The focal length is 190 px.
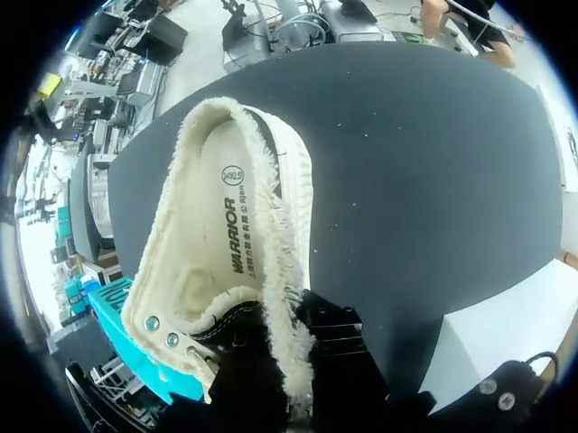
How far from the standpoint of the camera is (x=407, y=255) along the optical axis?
0.195 m

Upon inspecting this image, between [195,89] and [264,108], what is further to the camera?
[195,89]

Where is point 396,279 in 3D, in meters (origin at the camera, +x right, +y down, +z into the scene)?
(0.117, 0.066, 0.203)

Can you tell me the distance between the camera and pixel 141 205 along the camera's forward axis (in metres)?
0.294

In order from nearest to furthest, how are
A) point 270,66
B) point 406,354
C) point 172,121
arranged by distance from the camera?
1. point 270,66
2. point 406,354
3. point 172,121

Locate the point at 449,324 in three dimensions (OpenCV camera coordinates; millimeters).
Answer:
(201, 133, 169)

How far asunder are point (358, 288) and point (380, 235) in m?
0.069

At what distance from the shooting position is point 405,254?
196mm

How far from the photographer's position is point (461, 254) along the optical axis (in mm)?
176

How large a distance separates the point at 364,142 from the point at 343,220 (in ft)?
0.299

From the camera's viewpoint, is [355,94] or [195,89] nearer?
[355,94]

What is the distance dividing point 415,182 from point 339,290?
157mm

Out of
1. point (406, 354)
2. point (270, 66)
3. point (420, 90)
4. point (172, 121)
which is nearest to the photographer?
point (420, 90)

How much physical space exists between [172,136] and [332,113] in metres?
0.261

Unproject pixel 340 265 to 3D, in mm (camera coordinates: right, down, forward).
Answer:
(48, 48, 217)

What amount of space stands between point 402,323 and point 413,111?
272mm

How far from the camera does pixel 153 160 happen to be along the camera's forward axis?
0.873 feet

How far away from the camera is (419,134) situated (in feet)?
0.551

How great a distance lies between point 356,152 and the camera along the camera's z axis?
191 mm

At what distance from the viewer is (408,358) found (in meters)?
0.214

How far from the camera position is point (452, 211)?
6.78 inches

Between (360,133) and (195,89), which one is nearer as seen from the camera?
(360,133)

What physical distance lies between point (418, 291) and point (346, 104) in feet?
0.802
